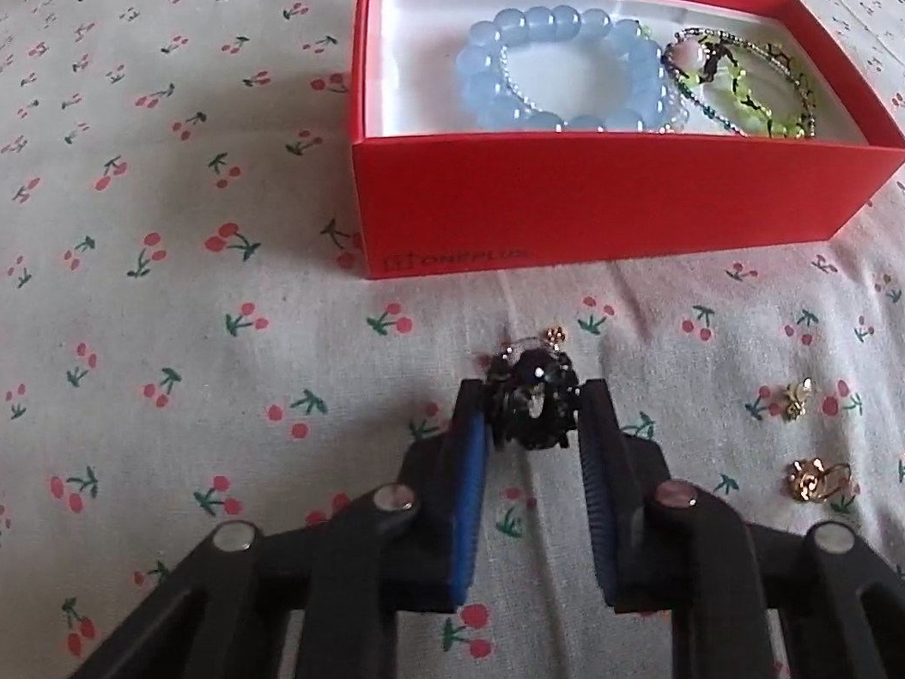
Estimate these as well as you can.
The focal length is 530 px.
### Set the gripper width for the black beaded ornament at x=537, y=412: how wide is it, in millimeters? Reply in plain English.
Side to side, the width of the black beaded ornament at x=537, y=412 is about 22 mm.

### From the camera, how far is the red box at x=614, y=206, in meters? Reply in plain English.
The red box at x=614, y=206 appears at a camera distance of 0.138 m.

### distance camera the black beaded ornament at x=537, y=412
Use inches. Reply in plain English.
The black beaded ornament at x=537, y=412 sits 4.6 in from the camera.

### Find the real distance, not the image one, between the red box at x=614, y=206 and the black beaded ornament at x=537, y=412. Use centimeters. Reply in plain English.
The real-world distance between the red box at x=614, y=206 and the black beaded ornament at x=537, y=412 is approximately 5.7 cm.

